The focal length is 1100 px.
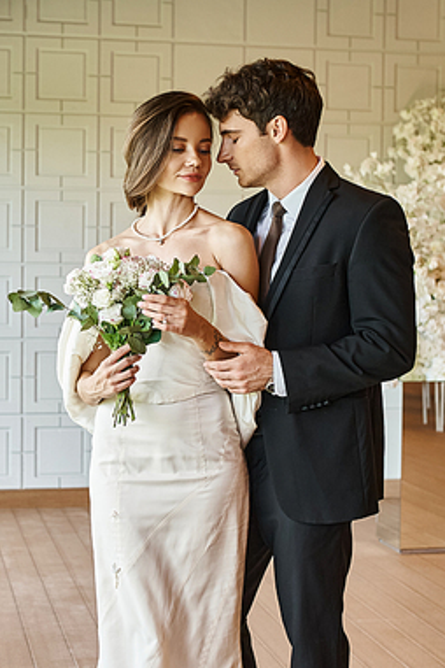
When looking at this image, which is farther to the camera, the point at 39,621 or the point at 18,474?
the point at 18,474

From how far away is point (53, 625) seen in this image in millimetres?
4904

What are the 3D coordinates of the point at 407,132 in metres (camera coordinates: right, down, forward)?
(1.26, -1.38, 7.60)

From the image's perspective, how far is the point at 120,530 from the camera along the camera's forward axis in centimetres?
267

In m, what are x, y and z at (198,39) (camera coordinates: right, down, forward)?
(-0.17, -2.05, 7.67)

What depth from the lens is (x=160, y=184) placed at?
2.76m

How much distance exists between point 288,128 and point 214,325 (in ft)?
1.81

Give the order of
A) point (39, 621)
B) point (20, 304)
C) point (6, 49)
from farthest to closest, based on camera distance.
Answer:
point (6, 49), point (39, 621), point (20, 304)

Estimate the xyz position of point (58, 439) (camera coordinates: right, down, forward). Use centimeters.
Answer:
(-113, 72, 757)

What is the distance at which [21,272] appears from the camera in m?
7.47

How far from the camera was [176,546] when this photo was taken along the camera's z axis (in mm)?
2693

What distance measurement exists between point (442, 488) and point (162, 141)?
419 centimetres

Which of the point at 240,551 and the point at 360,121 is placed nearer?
the point at 240,551

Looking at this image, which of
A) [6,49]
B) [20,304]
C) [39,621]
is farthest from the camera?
[6,49]

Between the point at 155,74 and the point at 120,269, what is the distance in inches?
212

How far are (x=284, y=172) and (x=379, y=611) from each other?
9.65 ft

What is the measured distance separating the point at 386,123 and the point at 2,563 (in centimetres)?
417

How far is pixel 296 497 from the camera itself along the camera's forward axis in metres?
2.78

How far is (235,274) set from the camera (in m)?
2.82

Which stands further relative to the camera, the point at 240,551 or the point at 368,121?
the point at 368,121

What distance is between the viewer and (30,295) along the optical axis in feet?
8.73

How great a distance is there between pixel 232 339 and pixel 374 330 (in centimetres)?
35

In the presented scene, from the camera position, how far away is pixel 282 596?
289 centimetres
